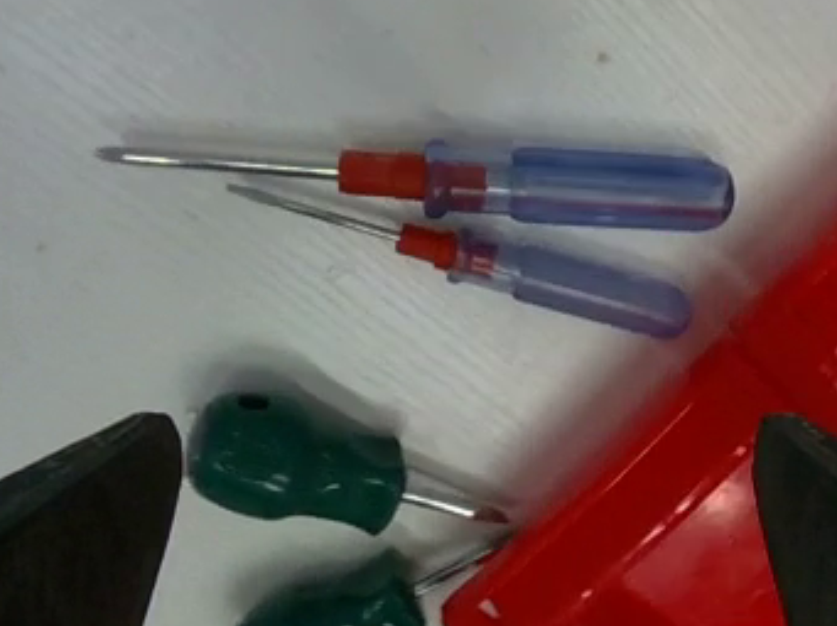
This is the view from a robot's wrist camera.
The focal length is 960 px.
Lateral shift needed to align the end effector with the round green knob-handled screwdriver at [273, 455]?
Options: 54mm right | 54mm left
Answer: 54mm left
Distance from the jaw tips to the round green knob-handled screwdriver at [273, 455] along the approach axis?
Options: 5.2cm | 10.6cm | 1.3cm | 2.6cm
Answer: 5.2cm
